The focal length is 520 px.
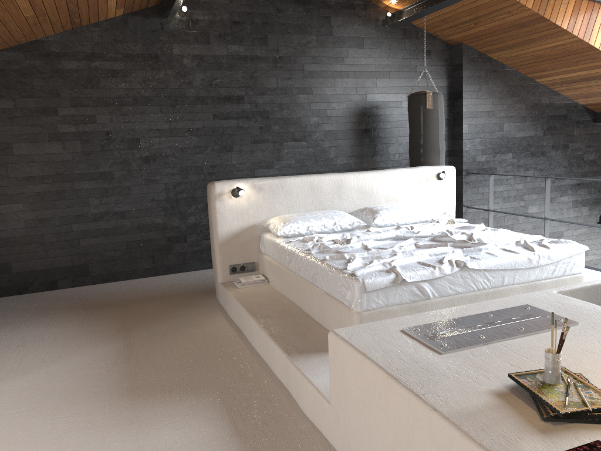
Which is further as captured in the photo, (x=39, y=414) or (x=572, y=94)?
(x=572, y=94)

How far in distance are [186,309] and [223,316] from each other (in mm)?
435

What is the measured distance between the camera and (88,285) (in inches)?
223

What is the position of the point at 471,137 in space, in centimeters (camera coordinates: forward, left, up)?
(712, -234, 119)

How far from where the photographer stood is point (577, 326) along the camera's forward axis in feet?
7.40

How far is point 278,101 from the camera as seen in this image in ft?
20.4

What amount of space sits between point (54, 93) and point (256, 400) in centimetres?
402

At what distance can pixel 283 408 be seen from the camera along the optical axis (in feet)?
9.30

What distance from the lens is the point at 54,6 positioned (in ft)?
14.3

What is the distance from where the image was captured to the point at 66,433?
2693 millimetres

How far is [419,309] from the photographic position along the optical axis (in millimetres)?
3151

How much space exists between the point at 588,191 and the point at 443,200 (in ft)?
12.7

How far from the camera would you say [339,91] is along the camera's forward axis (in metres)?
6.52

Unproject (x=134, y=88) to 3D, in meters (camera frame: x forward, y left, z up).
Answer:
(5.60, 1.79, 1.46)

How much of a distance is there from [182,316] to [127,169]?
2039 millimetres

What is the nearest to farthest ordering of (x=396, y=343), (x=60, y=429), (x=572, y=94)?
(x=396, y=343), (x=60, y=429), (x=572, y=94)

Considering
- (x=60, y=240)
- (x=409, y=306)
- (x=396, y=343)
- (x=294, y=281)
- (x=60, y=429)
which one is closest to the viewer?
(x=396, y=343)

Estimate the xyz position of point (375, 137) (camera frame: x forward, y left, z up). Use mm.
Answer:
(6796, -985, 1139)

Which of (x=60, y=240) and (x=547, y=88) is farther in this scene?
(x=547, y=88)

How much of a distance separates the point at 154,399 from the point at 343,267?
54.1 inches

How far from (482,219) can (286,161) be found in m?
3.02

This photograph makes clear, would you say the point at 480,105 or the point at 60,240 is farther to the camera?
the point at 480,105

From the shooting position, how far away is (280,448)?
2464mm
